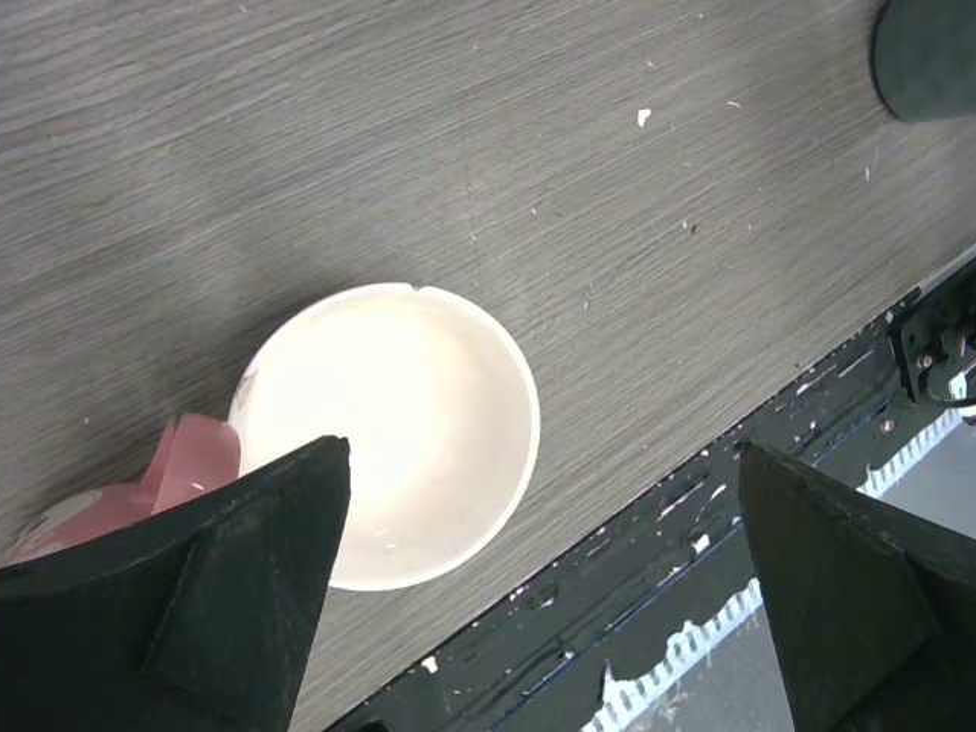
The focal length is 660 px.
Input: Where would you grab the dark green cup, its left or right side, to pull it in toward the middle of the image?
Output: left
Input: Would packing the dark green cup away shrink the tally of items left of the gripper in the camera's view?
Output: no
